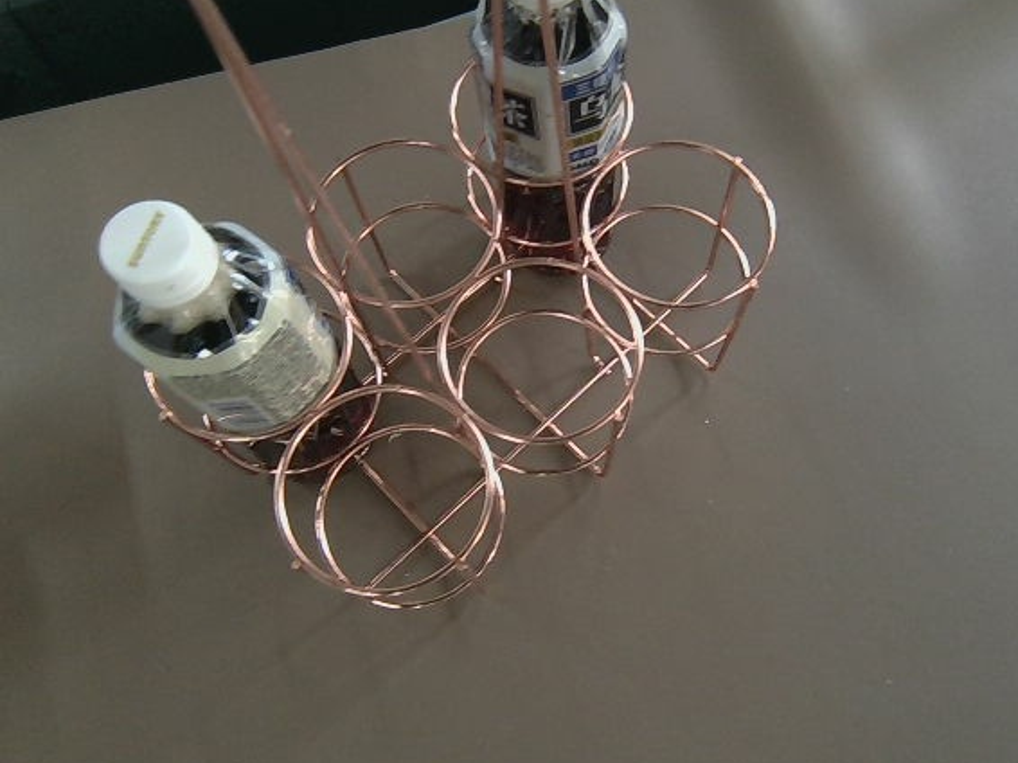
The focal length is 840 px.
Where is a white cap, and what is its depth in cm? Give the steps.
Pixel: (162, 258)
Edges: (123, 289), (193, 219)
Size in the image = sqrt((193 - 123)**2 + (289 - 219)**2) = 99 px
Physical size ~ 3.1 cm
Distance from the camera = focal length * physical size / size in the image = 840 * 3.1 / 99 = 26.3 cm
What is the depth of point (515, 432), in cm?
45.9
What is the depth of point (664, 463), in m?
0.455
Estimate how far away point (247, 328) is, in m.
0.286
